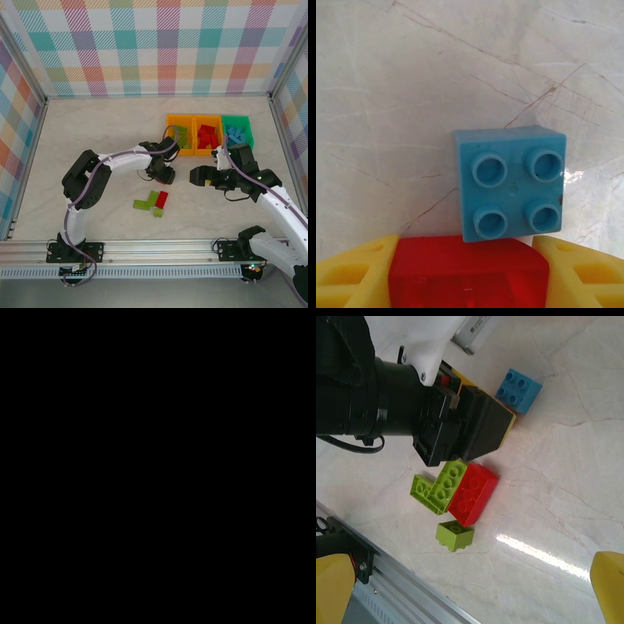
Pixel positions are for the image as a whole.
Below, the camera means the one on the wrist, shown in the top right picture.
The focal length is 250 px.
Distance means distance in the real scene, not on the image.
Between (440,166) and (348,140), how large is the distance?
0.104ft

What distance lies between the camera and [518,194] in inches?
2.94

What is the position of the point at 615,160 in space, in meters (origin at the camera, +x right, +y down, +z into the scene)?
(0.057, 0.002, 0.099)

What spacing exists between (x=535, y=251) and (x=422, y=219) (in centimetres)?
4.1

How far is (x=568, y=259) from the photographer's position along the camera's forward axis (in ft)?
0.23

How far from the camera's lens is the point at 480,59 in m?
0.08

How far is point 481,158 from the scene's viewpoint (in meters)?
0.07

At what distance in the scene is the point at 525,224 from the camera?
0.253 feet

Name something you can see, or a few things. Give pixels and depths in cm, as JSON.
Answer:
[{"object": "blue brick", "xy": [511, 193], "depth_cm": 7.4}, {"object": "table", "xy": [362, 96], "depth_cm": 8.0}, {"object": "red brick", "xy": [468, 256], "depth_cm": 8.0}]

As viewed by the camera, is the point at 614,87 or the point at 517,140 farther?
the point at 614,87

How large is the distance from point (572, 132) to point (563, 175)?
0.03 meters

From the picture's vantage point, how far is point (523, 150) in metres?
0.07

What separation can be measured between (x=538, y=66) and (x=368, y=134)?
6.2 centimetres

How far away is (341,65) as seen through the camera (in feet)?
0.25

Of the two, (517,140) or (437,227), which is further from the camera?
(437,227)

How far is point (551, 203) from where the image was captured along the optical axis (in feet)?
0.25

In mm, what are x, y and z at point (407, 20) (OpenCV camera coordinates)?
(-19, -41, 77)
